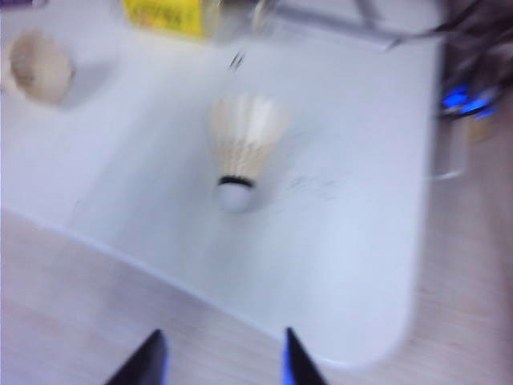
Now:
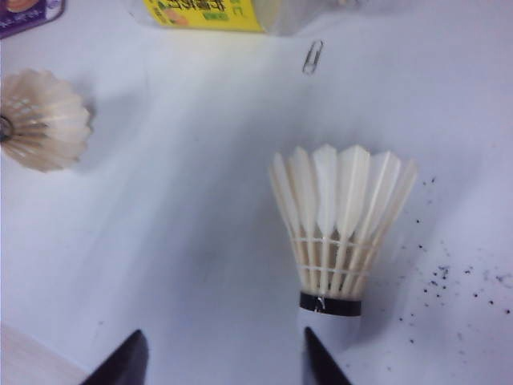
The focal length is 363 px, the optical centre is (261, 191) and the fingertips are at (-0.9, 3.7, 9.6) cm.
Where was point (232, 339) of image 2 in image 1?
[175, 208]
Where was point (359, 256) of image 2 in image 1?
[255, 155]
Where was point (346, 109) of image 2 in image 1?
[254, 92]
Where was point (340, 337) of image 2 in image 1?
[245, 198]
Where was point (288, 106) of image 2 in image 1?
[217, 87]
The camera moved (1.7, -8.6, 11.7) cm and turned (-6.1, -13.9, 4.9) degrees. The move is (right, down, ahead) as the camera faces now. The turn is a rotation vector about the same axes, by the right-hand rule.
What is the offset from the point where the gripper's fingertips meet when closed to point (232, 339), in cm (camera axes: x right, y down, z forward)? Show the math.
Match in image 1: (175, 208)
Lens distortion: small
Corrected for the turn = (175, 208) rotated by (6.1, 13.9, -4.9) degrees = (265, 173)
Shift in y = 173 − 339 = -166 px
Pixels from centre = 173 − 191 = -18 px
Depth = (focal length × move down − pixels from centre × move ahead) ÷ shift = (363 × (-8.6) − (-18) × 11.7) ÷ (-166) = (-3121.8 − (-210.6)) ÷ (-166) = -2911.2 ÷ (-166) = 17.5 cm
Right of the camera = (x − centre x) × depth ÷ focal length = (232 − 261) × 17.5 ÷ 363 = -1.4 cm
Down from the camera = (y − centre y) × depth ÷ focal length = (339 − 191) × 17.5 ÷ 363 = 7.1 cm
From the fingertips = (right, down, depth) − fingertips = (-1.4, 7.1, 17.5) − (-0.9, 3.7, 9.6) = (-0.5, 3.4, 7.9) cm
If I closed now, would that point be between the fingertips? no
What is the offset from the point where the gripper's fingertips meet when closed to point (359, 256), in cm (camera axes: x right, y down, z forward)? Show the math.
Match in image 1: (255, 155)
Lens distortion: small
Corrected for the turn = (255, 155) rotated by (6.1, 13.9, -4.9) degrees = (340, 111)
Shift in y = 111 − 256 = -145 px
Pixels from centre = 111 − 191 = -80 px
Depth = (focal length × move down − pixels from centre × move ahead) ÷ shift = (363 × (-8.6) − (-80) × 11.7) ÷ (-145) = (-3121.8 − (-936)) ÷ (-145) = -2185.8 ÷ (-145) = 15.1 cm
Right of the camera = (x − centre x) × depth ÷ focal length = (359 − 261) × 15.1 ÷ 363 = 4.1 cm
Down from the camera = (y − centre y) × depth ÷ focal length = (256 − 191) × 15.1 ÷ 363 = 2.7 cm
From the fingertips = (right, down, depth) − fingertips = (4.1, 2.7, 15.1) − (-0.9, 3.7, 9.6) = (5.0, -1.0, 5.5) cm
If I closed now, would that point be between the fingertips? no
